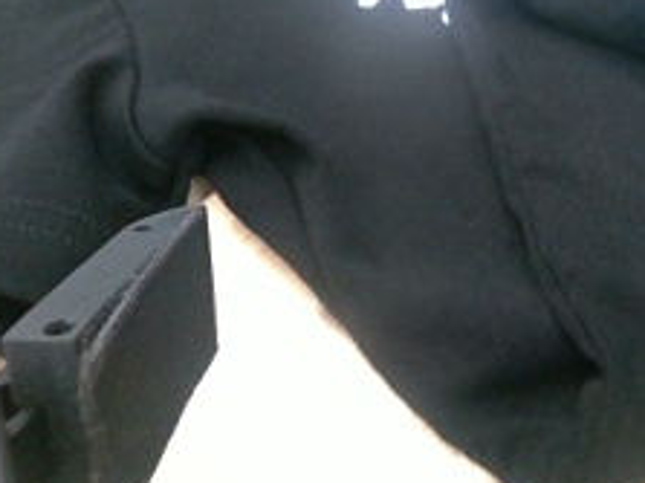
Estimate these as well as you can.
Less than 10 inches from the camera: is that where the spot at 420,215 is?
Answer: yep
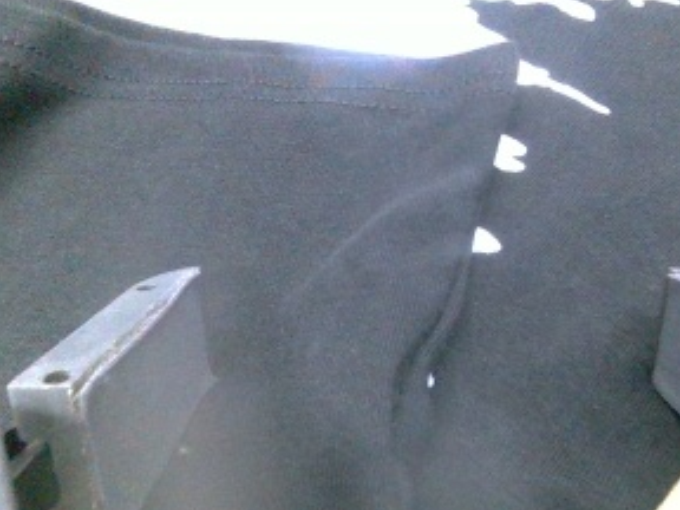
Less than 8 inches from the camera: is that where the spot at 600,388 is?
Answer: yep
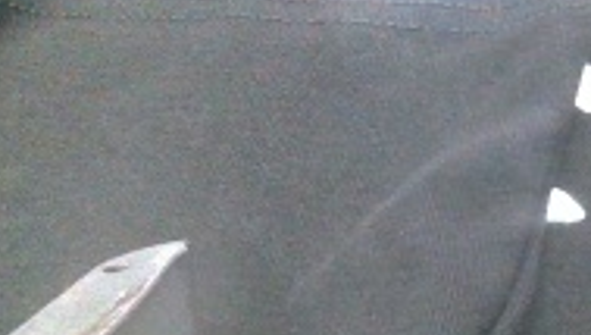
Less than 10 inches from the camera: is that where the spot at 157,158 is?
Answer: yep
